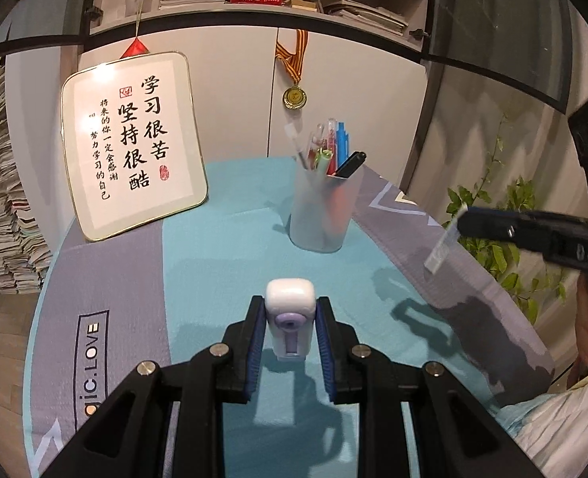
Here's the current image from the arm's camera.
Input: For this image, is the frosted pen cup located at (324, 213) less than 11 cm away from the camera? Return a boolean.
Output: False
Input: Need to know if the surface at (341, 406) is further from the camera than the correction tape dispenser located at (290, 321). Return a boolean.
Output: True
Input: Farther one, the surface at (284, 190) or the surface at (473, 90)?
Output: surface at (473, 90)
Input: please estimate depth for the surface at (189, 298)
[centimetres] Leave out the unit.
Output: 20.7
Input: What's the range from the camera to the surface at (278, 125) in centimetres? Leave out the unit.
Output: 61.8
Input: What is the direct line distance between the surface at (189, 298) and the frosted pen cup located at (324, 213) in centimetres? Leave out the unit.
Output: 15.6
